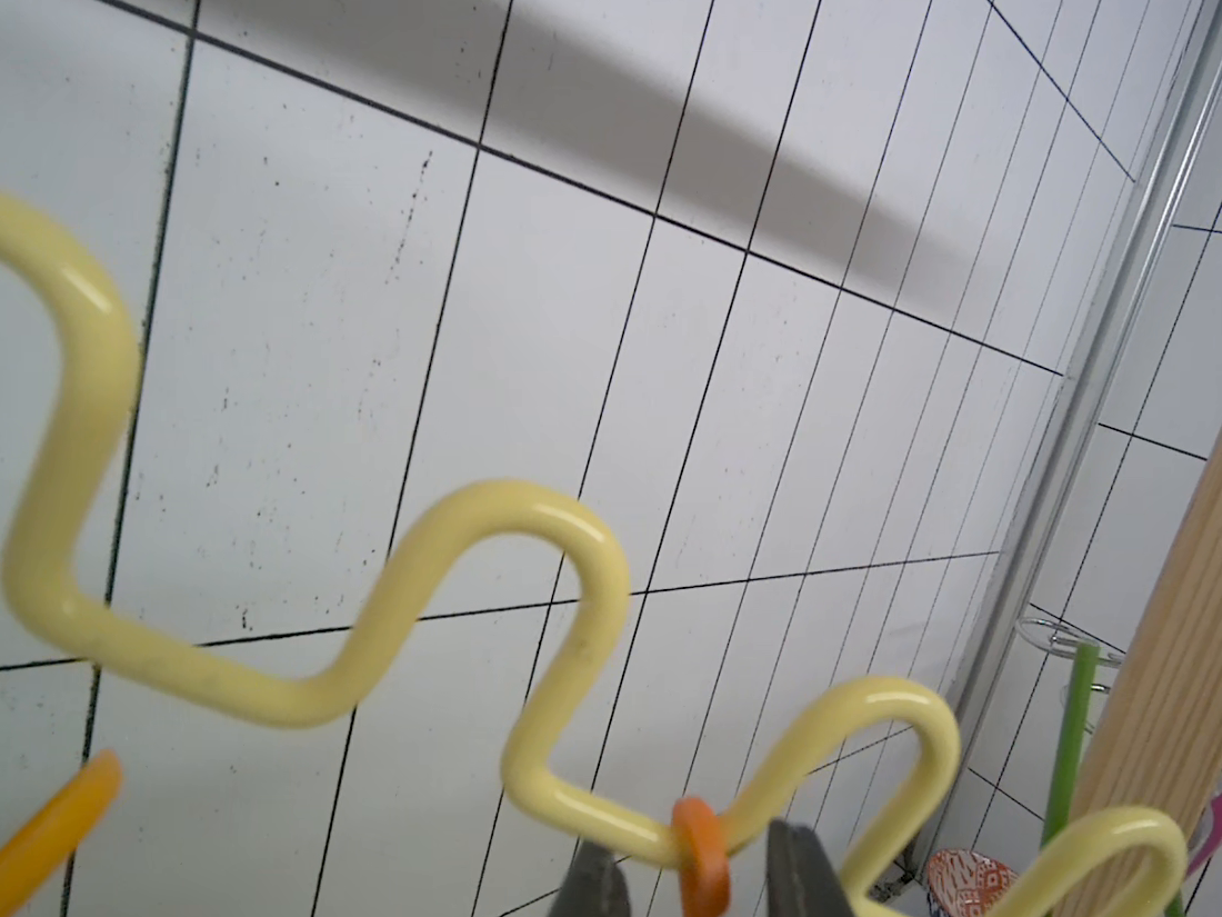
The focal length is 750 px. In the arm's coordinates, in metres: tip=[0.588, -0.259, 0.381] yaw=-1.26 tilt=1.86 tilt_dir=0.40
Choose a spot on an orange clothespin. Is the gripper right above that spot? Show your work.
Orange clothespin: at (707, 908)
Going straight down, the gripper lands at: (682, 860)
Error right in the picture ~ 0.003 m
Error up in the picture ~ -0.008 m
Picture right, in the arm's axes = (cos(yaw), sin(yaw)) = (cos(-1.26), sin(-1.26)) = (0.306, -0.952)
Picture up, in the arm's axes = (-sin(yaw), cos(yaw)) = (0.952, 0.306)
Move = error right * picture right + error up * picture up = 0.003 * (0.306, -0.952) + (-0.008) * (0.952, 0.306) = (-0.007, -0.005) m
Goal = tip + move = (0.588, -0.259) + (-0.007, -0.005) = (0.581, -0.264) m
Distance to move = sqrt((-0.007)**2 + (-0.005)**2) = 0.009 m
Lined up (within 0.02 m)? 0.009 < 0.02, so yes
